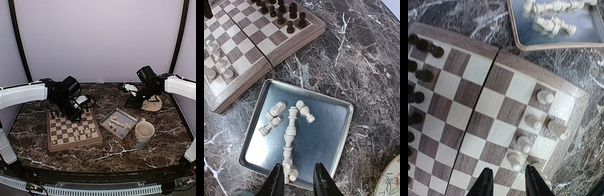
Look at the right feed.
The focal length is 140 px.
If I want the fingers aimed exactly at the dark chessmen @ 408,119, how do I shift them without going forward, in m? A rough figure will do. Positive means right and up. -0.12, 0.01
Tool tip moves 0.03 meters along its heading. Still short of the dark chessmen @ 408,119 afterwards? Yes.
